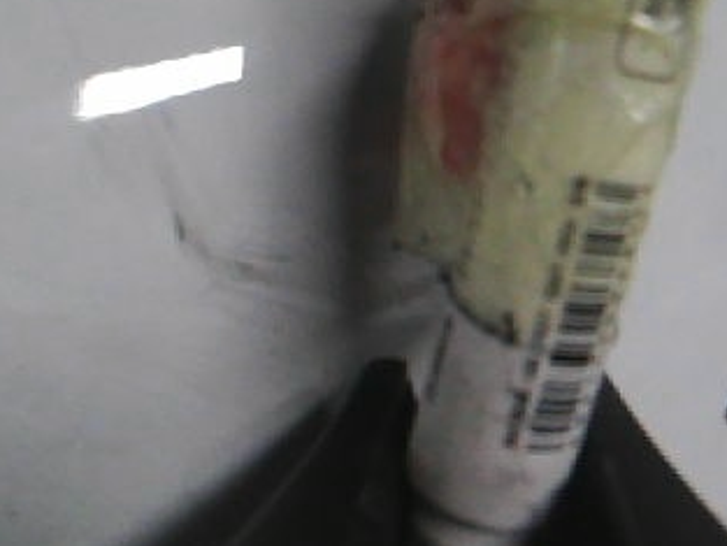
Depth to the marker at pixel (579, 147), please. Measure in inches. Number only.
3

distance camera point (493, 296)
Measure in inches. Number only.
3

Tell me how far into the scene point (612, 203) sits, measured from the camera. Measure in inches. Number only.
3

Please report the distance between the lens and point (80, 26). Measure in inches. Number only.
3

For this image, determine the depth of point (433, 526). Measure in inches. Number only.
4

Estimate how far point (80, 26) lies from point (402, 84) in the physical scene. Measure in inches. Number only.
1

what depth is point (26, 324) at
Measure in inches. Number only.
4

